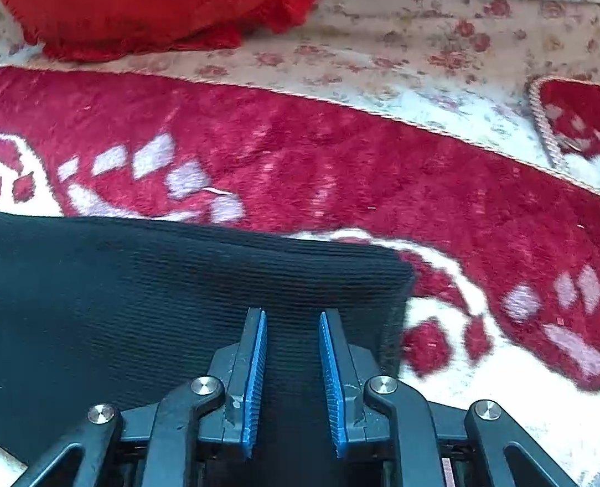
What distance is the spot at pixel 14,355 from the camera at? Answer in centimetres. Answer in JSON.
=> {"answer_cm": 10.4}
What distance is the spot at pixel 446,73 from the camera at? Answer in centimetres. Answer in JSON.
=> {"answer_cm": 30.8}
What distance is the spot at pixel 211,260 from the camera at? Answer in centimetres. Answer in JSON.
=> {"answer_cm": 12.9}
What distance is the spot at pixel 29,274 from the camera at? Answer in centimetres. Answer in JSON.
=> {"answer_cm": 11.9}
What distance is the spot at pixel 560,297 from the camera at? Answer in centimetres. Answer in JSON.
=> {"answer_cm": 14.2}
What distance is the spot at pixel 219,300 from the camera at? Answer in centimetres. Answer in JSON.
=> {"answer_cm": 12.5}
